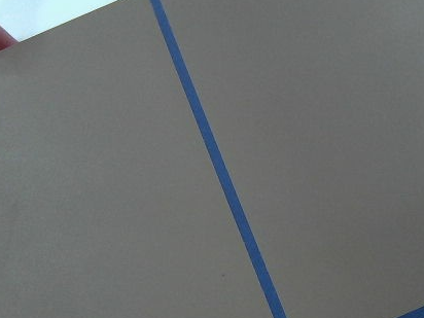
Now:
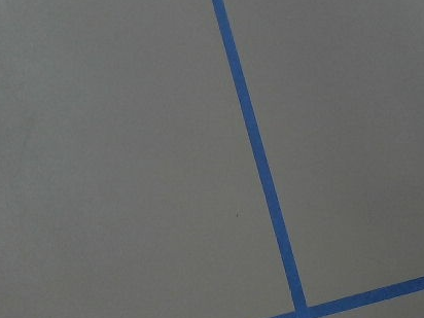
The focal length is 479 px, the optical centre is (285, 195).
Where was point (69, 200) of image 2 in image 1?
[58, 280]
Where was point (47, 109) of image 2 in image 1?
[29, 194]
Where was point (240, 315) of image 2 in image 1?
out of view
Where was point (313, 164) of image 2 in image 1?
[290, 214]
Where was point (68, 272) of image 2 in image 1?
out of view
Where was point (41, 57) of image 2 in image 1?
[19, 145]
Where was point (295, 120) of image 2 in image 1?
[268, 175]
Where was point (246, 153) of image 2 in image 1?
[225, 213]
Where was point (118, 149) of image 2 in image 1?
[101, 225]
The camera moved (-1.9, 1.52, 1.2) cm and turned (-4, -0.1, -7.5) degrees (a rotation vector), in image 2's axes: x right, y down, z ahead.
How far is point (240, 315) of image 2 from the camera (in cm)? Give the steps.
Match in image 1: out of view, so can't triangulate
Depth ≈ 38.8 cm
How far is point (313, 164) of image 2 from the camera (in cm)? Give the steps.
Match in image 1: (290, 214)
Lens distortion: small
Corrected for the turn = (290, 214) rotated by (4, 0.1, 7.5) degrees = (290, 181)
Parallax in x = 290 − 313 = -23 px
Pixels from centre = 290 − 285 = 5 px
Depth = (focal length × move right − pixels from centre × move ahead) / parallax = (479 × (-1.9) − 5 × 1.2) / (-23) = (-910.1 − 6) / (-23) = -916.1 / (-23) = 39.8 cm
